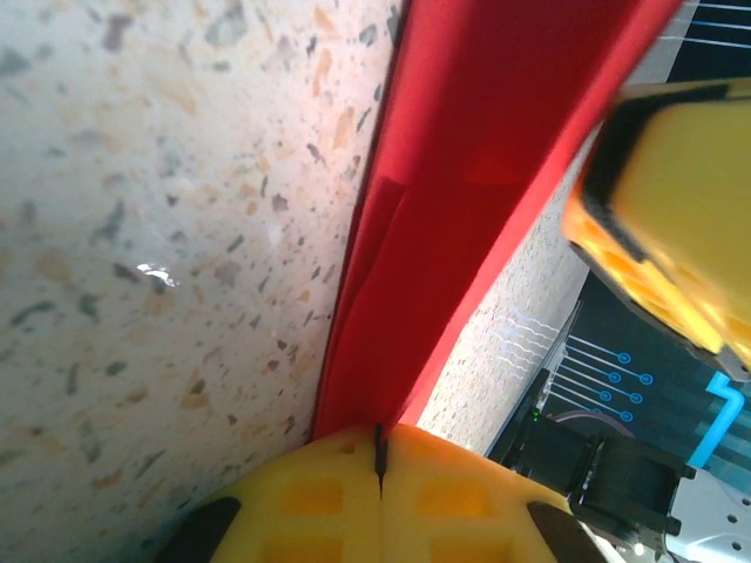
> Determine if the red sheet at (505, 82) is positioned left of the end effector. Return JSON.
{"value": false}
